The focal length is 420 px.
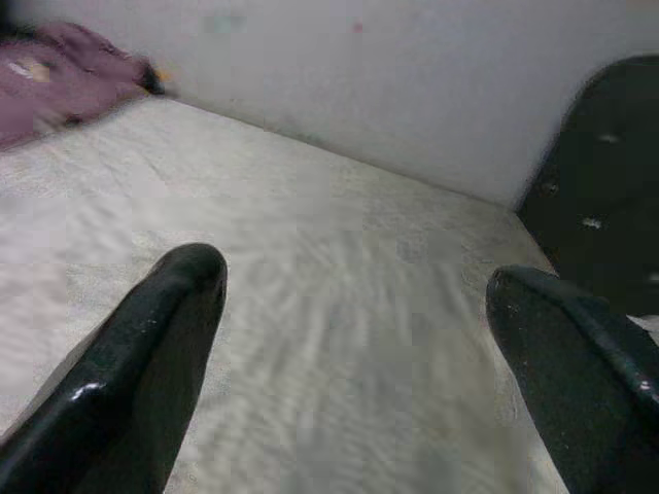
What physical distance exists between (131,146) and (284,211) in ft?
1.355

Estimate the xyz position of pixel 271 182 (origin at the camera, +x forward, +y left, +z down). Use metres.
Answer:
(1.068, 0.156, -0.159)

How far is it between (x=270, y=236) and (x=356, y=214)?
0.288 m

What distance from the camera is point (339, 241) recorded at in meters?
0.912

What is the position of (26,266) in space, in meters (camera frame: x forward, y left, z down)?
(0.586, 0.431, 0.030)

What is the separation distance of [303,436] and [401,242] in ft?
1.950

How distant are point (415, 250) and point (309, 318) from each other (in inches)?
15.91

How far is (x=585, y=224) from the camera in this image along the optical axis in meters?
1.026

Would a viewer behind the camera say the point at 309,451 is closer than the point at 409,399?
Yes

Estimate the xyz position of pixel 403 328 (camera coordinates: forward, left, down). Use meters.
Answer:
(0.715, -0.121, 0.143)

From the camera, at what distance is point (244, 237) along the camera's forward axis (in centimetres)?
81.3

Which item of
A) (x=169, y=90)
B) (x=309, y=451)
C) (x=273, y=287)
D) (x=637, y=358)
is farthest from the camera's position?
(x=169, y=90)

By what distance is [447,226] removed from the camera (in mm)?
1164

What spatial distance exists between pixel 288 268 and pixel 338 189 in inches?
17.67

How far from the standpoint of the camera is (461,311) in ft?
2.685

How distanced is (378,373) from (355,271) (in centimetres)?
25.9

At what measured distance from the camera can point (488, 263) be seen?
3.404 ft

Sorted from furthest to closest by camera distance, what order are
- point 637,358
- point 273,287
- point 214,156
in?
point 214,156 > point 273,287 > point 637,358

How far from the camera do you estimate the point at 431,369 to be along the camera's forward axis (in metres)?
0.648

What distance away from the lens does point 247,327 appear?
1.996 feet

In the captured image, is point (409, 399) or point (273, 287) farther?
point (273, 287)

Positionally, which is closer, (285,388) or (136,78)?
(285,388)

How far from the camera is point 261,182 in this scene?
3.440 ft
